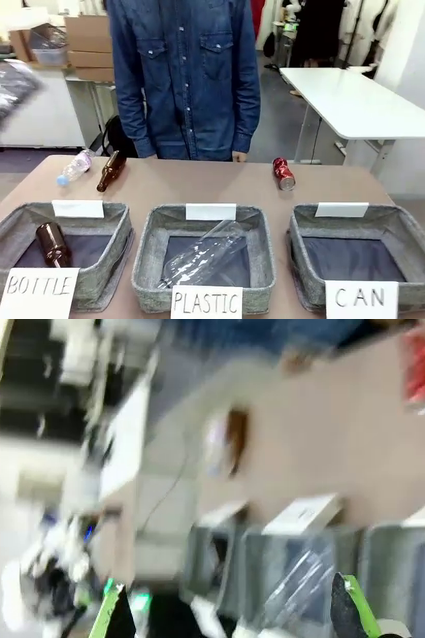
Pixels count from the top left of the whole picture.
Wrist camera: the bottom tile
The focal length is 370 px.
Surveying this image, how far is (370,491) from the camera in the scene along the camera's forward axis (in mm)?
629

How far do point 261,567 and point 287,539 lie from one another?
0.086m

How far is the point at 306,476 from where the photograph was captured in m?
0.802

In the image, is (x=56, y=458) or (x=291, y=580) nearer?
(x=291, y=580)

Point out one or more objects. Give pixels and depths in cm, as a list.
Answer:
- CAN basket [391, 559]: 52.5 cm

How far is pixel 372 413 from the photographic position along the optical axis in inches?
25.29

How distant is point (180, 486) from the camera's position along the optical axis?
2698 mm

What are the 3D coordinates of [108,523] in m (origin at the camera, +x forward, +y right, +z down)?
(2.491, -0.707, 0.296)

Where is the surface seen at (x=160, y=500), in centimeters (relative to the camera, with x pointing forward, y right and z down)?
(259.5, -36.1, 14.8)

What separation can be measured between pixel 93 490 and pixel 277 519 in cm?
561.9

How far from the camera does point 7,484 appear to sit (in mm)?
5280

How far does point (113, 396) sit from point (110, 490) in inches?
115.09

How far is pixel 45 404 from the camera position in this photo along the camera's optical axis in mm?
5821

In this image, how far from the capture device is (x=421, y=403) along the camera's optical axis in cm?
51.1

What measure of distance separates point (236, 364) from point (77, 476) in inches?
160.76

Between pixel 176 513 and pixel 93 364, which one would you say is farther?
pixel 93 364

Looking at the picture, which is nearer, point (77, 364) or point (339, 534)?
point (339, 534)

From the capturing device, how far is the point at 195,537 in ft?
3.678
